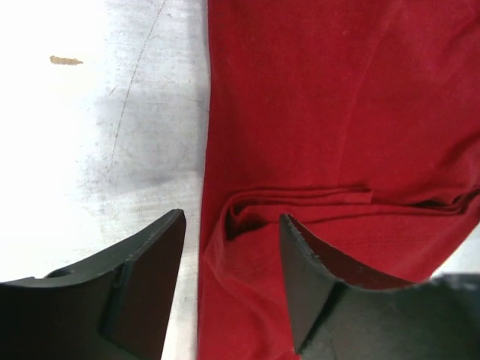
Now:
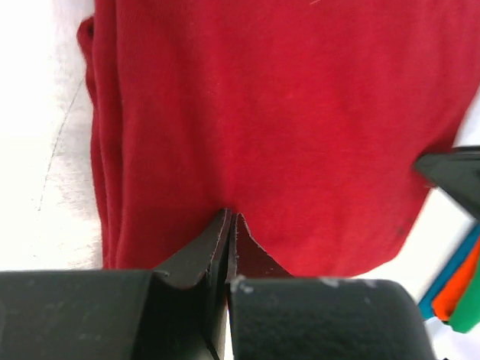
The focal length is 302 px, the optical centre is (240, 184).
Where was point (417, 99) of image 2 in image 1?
out of view
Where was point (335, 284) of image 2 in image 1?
on the gripper
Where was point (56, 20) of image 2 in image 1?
out of view
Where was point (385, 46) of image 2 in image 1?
out of view
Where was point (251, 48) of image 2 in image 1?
out of view
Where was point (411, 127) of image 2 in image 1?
out of view
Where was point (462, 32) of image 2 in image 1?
out of view
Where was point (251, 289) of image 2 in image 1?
on the gripper
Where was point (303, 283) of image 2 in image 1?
on the gripper
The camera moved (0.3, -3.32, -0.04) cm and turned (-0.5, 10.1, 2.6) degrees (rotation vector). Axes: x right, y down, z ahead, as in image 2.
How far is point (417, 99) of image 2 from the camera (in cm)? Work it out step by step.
Match in image 1: out of view, so can't triangulate
Depth ≈ 19.9 cm
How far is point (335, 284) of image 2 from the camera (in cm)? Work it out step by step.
Match in image 1: it moves with the camera, so can't triangulate
Depth ≈ 3.3 cm
